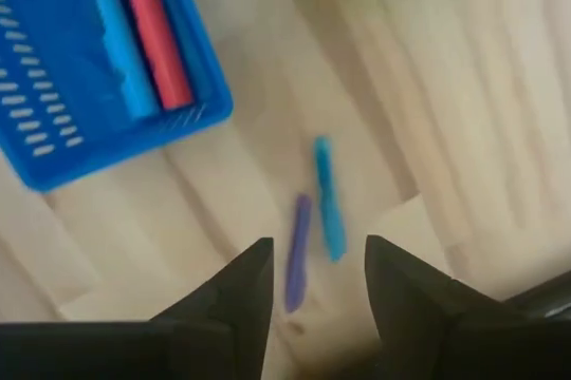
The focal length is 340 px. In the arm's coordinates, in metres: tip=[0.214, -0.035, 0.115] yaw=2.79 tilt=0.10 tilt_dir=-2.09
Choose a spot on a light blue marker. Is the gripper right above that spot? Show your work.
Light blue marker: pixel (326, 201)
Going straight down, the gripper lands at: (300, 169)
Gap right in the picture ~ 0.018 m
Gap up in the picture ~ -0.022 m
Picture right, in the arm's axes = (cos(yaw), sin(yaw)) = (cos(2.79), sin(2.79)) = (-0.939, 0.344)
Picture up, in the arm's axes = (-sin(yaw), cos(yaw)) = (-0.344, -0.939)
Move = gap right * picture right + gap up * picture up = 0.018 * (-0.939, 0.344) + (-0.022) * (-0.344, -0.939) = (-0.009, 0.027) m
New position = tip + move = (0.214, -0.035) + (-0.009, 0.027) = (0.205, -0.008) m
Length of the move = sqrt((-0.009)**2 + 0.027**2) = 0.028 m
Lined up (within 0.02 m)? 0.028 >= 0.02, so no
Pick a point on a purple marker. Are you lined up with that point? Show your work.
Purple marker: pixel (297, 253)
Going straight down, the gripper lands at: (300, 169)
Gap right in the picture ~ -0.002 m
Gap up in the picture ~ -0.062 m
Picture right, in the arm's axes = (cos(yaw), sin(yaw)) = (cos(2.79), sin(2.79)) = (-0.939, 0.344)
Picture up, in the arm's axes = (-sin(yaw), cos(yaw)) = (-0.344, -0.939)
Move = gap right * picture right + gap up * picture up = -0.002 * (-0.939, 0.344) + (-0.062) * (-0.344, -0.939) = (0.023, 0.058) m
New position = tip + move = (0.214, -0.035) + (0.023, 0.058) = (0.237, 0.023) m
Length of the move = sqrt(0.023**2 + 0.058**2) = 0.062 m
Lined up (within 0.02 m)? 0.062 >= 0.02, so no
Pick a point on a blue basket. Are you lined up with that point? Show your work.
Blue basket: pixel (49, 126)
Going straight down, the gripper lands at: (300, 169)
Gap right in the picture ~ -0.146 m
Gap up in the picture ~ 0.033 m
Picture right, in the arm's axes = (cos(yaw), sin(yaw)) = (cos(2.79), sin(2.79)) = (-0.939, 0.344)
Picture up, in the arm's axes = (-sin(yaw), cos(yaw)) = (-0.344, -0.939)
Move = gap right * picture right + gap up * picture up = -0.146 * (-0.939, 0.344) + 0.033 * (-0.344, -0.939) = (0.126, -0.081) m
New position = tip + move = (0.214, -0.035) + (0.126, -0.081) = (0.340, -0.116) m
Length of the move = sqrt(0.126**2 + (-0.081)**2) = 0.150 m
Lined up (within 0.02 m)? 0.150 >= 0.02, so no
